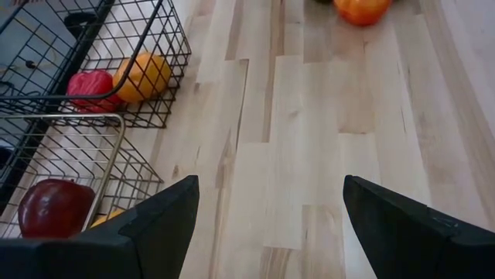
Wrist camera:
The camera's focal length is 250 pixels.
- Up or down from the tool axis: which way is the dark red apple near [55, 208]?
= down
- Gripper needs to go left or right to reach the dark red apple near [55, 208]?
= left
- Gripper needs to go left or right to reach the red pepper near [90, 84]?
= left
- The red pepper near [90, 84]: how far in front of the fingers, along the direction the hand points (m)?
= 0.282
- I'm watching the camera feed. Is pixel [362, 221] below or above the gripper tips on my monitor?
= below
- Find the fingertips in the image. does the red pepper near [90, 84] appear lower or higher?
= higher
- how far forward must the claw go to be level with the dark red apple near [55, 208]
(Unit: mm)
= 145
